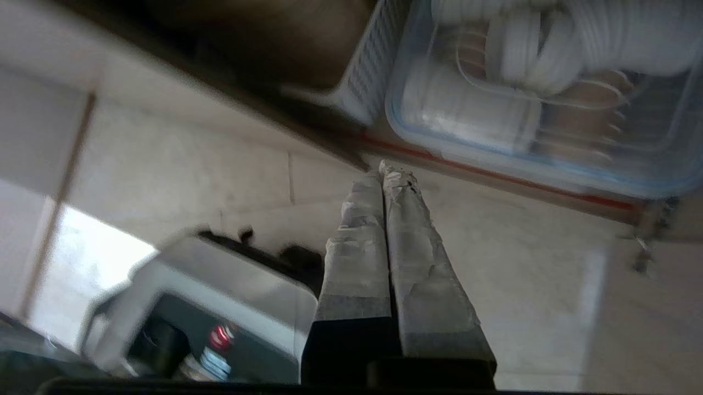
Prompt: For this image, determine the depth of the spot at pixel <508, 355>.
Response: 60.2 cm.

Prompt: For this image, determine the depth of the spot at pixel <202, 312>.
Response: 52.7 cm.

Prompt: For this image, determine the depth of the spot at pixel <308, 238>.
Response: 74.3 cm.

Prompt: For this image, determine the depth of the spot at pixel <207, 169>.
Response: 84.3 cm.

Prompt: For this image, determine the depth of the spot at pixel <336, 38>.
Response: 43.9 cm.

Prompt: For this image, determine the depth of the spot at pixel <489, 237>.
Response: 63.0 cm.

